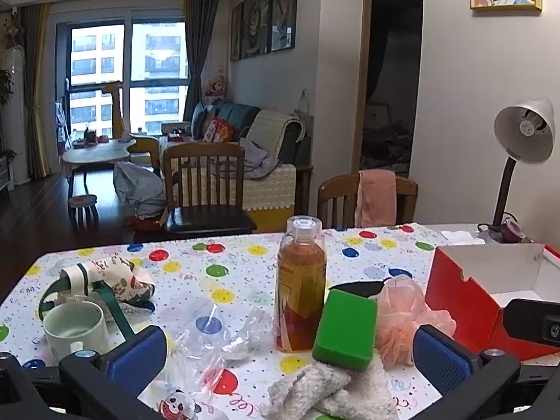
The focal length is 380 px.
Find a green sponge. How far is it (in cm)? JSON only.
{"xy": [346, 328], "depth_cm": 46.6}
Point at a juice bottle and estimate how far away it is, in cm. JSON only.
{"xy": [301, 291], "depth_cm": 49.5}
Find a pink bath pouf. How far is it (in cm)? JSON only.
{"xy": [406, 322], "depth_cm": 48.3}
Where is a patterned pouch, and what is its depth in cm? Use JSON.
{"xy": [115, 281], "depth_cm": 52.5}
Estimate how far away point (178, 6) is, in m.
4.226
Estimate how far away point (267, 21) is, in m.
3.030
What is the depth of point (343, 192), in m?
1.435
